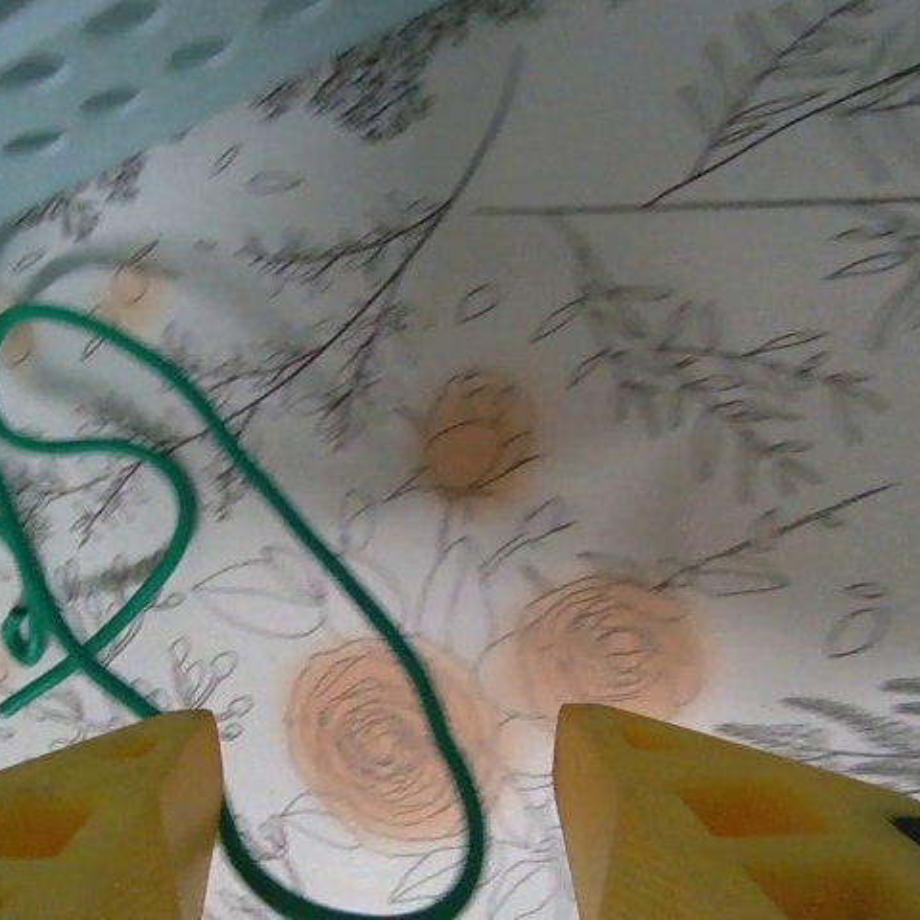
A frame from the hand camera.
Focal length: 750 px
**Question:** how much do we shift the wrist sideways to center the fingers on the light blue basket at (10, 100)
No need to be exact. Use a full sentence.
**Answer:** Centering the tool tip on the light blue basket calls for a sideways translation of 5 centimetres left.

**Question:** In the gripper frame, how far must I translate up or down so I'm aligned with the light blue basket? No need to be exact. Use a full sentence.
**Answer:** On the wrist cam picture, the light blue basket is away from where the fingers aim, vertically, by 7 centimetres up.

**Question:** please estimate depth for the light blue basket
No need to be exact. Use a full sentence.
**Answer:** Relative to the camera, the light blue basket sits at a depth of 9 centimetres.

